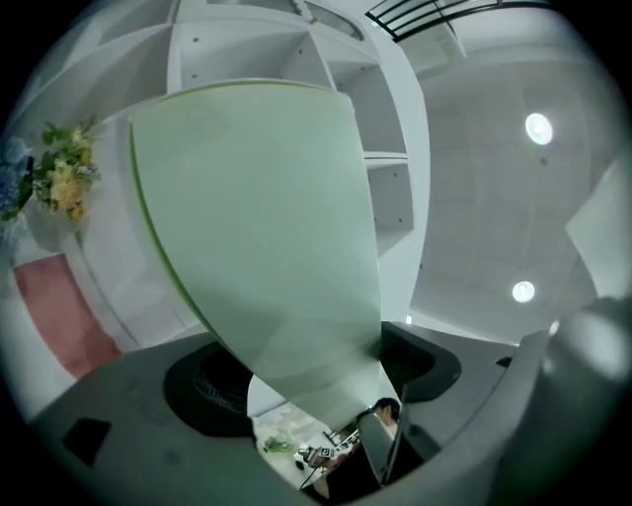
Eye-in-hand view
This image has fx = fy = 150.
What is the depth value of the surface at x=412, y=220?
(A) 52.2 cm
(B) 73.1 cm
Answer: A
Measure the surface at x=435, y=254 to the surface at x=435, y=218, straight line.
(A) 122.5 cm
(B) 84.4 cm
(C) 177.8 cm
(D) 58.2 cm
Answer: A
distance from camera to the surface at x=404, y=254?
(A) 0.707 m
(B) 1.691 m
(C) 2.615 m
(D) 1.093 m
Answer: D
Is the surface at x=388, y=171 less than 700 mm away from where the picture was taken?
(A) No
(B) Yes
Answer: B
